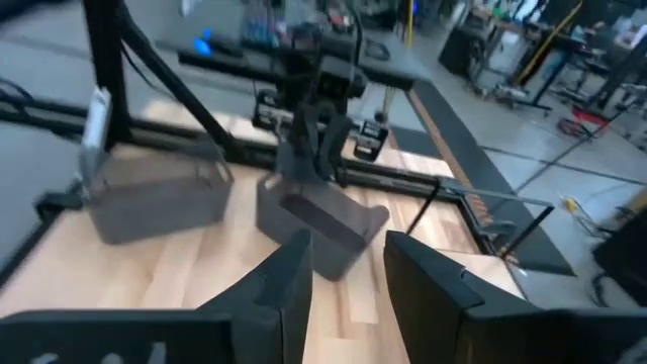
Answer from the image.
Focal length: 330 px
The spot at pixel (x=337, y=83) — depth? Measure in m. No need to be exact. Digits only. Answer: 0.4
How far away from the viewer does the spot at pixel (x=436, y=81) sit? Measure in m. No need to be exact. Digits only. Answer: 3.8
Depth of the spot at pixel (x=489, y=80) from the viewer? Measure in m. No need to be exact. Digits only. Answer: 3.9
